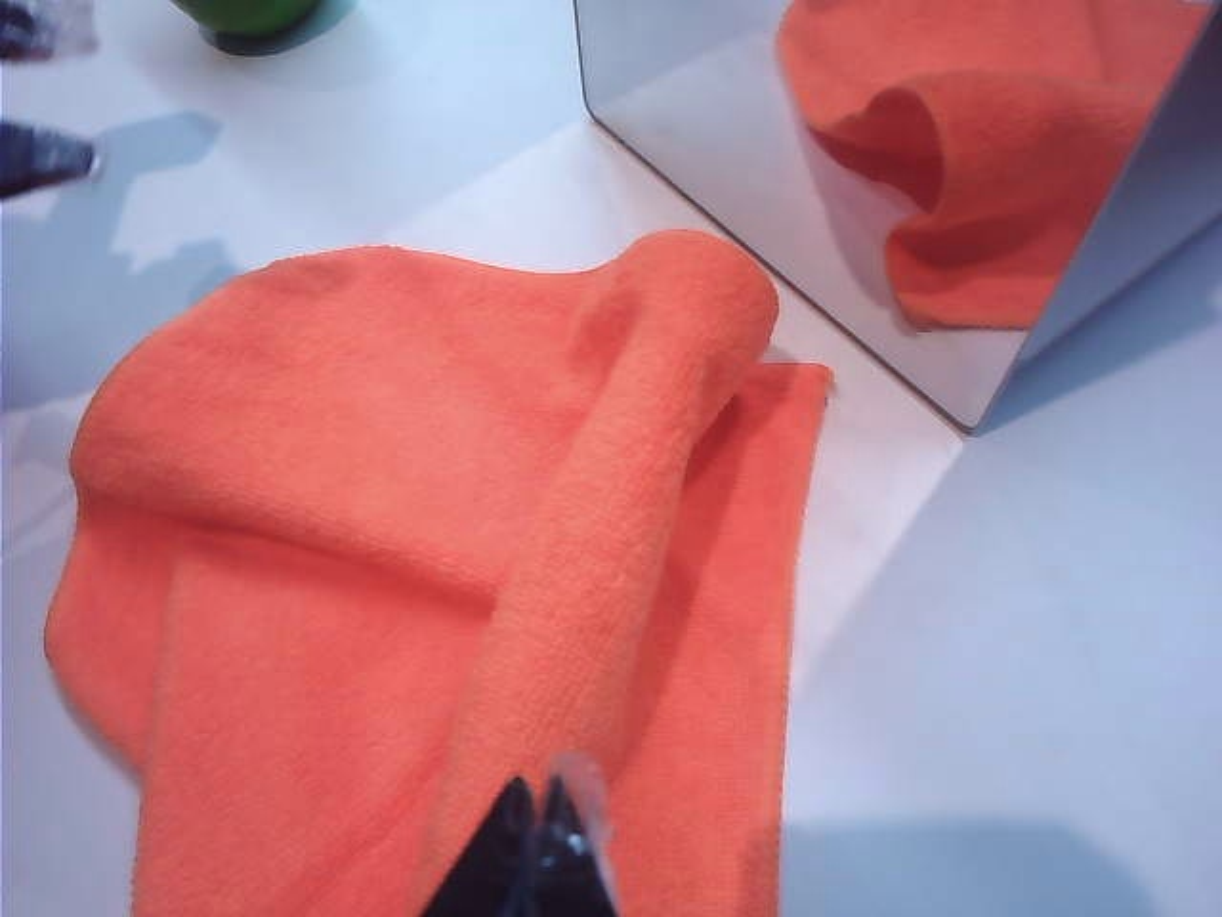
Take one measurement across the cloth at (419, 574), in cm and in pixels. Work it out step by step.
True size ≈ 21.7 cm
Edges: (63, 574), (791, 574)
Size in the image = 791 - 63 = 728 px
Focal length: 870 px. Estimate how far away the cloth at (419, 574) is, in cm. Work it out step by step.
Depth = focal length · true size / size in the image = 870 · 21.7 / 728 = 25.9 cm
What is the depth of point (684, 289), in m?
0.223
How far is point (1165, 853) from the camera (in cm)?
20.6
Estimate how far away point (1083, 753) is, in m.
0.219
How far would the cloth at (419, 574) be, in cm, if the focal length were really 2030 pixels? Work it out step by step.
Depth = focal length · true size / size in the image = 2030 · 21.7 / 728 = 60.5 cm
